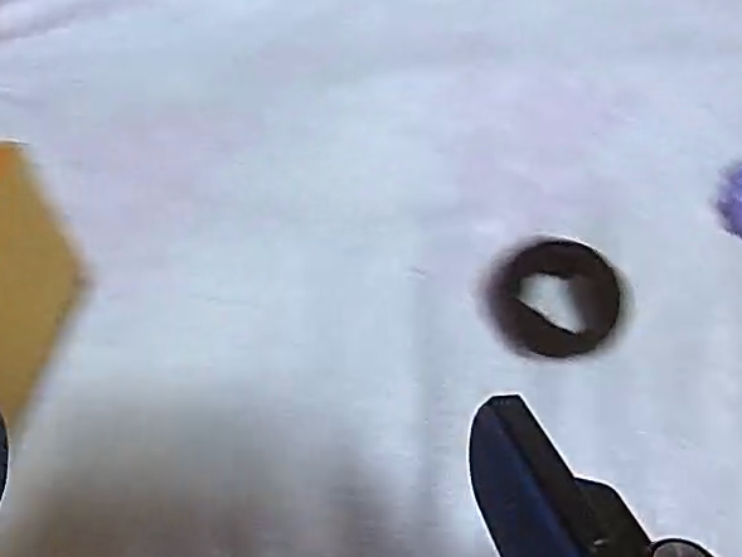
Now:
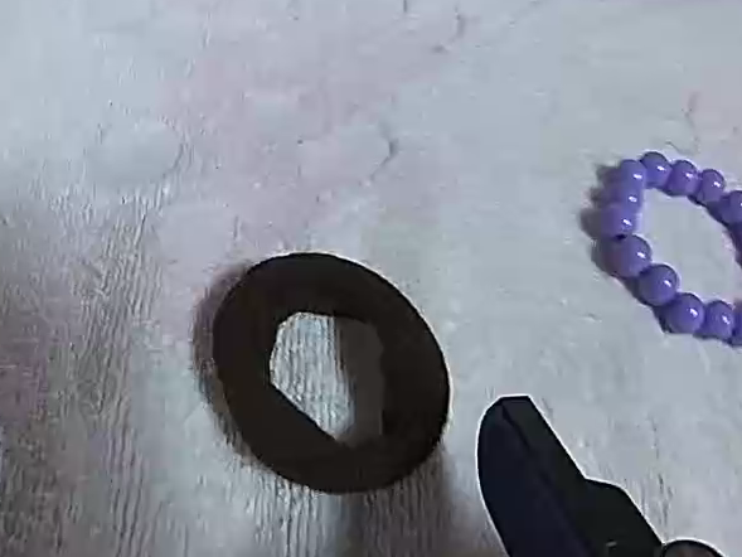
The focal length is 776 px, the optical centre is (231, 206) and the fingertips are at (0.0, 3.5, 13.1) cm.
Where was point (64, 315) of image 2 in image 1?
[403, 294]
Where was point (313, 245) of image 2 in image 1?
[547, 235]
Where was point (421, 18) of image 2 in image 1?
[606, 97]
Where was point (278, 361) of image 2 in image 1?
[533, 298]
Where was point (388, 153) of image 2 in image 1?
[588, 182]
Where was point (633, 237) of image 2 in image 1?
out of view
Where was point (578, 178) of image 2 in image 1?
[710, 178]
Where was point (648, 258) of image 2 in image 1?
out of view
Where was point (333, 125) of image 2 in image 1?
[552, 172]
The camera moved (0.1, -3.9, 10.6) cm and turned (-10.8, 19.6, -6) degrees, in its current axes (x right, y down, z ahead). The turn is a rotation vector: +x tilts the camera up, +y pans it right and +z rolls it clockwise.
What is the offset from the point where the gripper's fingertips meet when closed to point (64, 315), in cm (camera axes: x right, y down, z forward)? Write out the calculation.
Same point in image 1: (403, 294)
Lens distortion: small
Corrected for the turn = (403, 294) rotated by (10.8, -19.6, 6) degrees = (132, 149)
Disparity in y = 149 - 315 = -166 px
Pixels from centre = 149 - 206 = -57 px
Depth = (focal length * move down - pixels from centre * move ahead) / disparity = (776 * (-3.9) - (-57) * 10.6) / (-166) = (-3026.4 - (-604.2)) / (-166) = -2422.2 / (-166) = 14.6 cm
Right of the camera = (x - centre x) * depth / focal length = (64 - 231) * 14.6 / 776 = -3.1 cm
Down from the camera = (y - centre y) * depth / focal length = (315 - 206) * 14.6 / 776 = 2.1 cm
From the fingertips = (right, down, depth) - fingertips = (-3.1, 2.1, 14.6) - (0.0, 3.5, 13.1) = (-3.1, -1.4, 1.5) cm
Between the fingers? no
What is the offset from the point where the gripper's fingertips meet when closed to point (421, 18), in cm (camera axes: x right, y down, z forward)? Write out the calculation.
Same point in image 1: (606, 97)
Lens distortion: too large to triangulate
Depth: about 21.9 cm
Right of the camera: about 5.6 cm
Down from the camera: about -5.5 cm
From the fingertips = (right, down, depth) - fingertips = (5.6, -5.5, 21.9) - (0.0, 3.5, 13.1) = (5.6, -9.0, 8.8) cm
Between the fingers? no
